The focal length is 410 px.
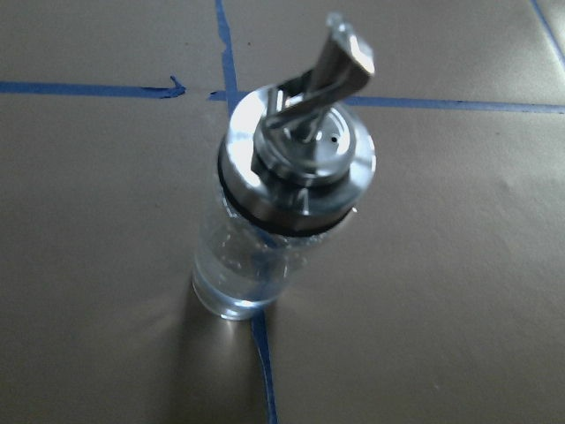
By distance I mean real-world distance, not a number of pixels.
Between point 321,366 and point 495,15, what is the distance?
0.453 meters

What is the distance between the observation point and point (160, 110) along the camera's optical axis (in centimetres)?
31.5

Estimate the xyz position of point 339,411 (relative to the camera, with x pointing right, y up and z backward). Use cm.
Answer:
(3.6, -13.1, -26.6)

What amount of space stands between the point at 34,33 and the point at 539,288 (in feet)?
1.500

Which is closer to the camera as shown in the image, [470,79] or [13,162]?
[13,162]

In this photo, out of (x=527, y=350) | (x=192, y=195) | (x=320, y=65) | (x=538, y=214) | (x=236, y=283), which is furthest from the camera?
(x=538, y=214)

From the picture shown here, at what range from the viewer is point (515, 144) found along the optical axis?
1.326 ft

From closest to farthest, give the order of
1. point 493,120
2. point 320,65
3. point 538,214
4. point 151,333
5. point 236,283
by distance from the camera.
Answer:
1. point 320,65
2. point 236,283
3. point 151,333
4. point 538,214
5. point 493,120

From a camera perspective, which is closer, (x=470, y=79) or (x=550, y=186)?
(x=550, y=186)

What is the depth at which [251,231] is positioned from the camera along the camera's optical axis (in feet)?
0.513

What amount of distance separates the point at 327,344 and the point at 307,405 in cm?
4.0

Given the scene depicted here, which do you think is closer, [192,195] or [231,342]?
[231,342]

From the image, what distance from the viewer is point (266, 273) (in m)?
0.194

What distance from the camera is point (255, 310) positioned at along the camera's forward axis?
0.258 metres

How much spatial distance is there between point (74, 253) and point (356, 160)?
0.201 m

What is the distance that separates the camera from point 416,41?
0.424m

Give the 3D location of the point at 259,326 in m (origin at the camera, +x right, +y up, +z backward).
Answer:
(-0.016, -0.077, -0.272)

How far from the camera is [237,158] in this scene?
13.5cm

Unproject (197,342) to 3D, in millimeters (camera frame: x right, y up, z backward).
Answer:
(-55, -83, -259)

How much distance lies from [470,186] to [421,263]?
9.8 centimetres

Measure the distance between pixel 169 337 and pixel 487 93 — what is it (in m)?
0.385

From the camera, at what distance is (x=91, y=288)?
0.254 meters

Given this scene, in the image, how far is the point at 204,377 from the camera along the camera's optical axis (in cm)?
25.2
